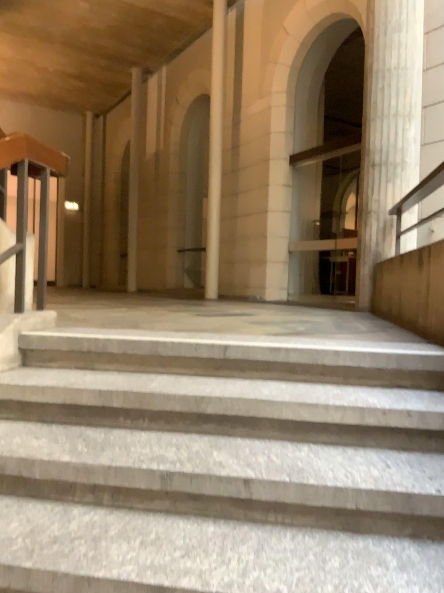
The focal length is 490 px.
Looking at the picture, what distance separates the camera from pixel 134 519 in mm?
1492

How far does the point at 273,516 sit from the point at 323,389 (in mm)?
591

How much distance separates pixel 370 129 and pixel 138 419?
3.68 metres

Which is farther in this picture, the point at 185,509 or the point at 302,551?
the point at 185,509

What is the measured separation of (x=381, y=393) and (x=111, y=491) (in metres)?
1.04

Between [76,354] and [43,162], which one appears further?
[43,162]

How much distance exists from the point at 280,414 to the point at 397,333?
119cm

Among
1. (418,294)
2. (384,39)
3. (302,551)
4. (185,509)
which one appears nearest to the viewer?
(302,551)

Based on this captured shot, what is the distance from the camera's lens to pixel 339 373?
2.11m

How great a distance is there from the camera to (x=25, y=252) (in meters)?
2.45

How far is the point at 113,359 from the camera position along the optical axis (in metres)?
2.24

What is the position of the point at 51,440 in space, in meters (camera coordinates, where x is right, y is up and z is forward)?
(-0.60, -0.53, 1.75)

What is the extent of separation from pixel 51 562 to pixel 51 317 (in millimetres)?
1450

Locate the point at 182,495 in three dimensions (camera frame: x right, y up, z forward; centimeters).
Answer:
(-12, -64, 155)

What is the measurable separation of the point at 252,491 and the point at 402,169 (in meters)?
3.84

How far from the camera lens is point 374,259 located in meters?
4.55

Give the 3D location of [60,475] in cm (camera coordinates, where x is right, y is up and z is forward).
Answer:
(-53, -60, 162)

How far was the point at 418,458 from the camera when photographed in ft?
5.35

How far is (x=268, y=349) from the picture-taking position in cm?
211

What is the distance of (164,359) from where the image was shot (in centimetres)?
219

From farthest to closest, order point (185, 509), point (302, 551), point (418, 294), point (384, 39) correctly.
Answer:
point (384, 39) → point (418, 294) → point (185, 509) → point (302, 551)

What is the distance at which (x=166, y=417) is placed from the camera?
196cm
